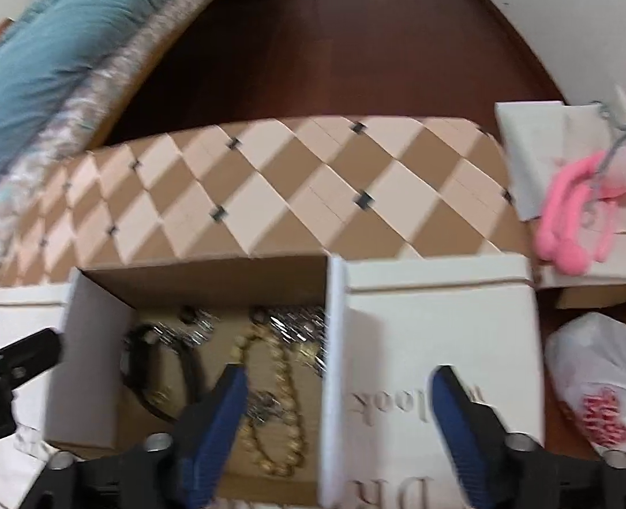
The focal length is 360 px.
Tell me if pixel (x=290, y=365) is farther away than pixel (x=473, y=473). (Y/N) Y
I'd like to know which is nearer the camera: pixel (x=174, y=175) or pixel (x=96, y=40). pixel (x=174, y=175)
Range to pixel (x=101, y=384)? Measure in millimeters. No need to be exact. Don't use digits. two hundred twelve millimetres
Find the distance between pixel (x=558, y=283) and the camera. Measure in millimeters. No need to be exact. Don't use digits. four hundred sixty-six millimetres
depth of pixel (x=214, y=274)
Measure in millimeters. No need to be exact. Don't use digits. two hundred one millimetres
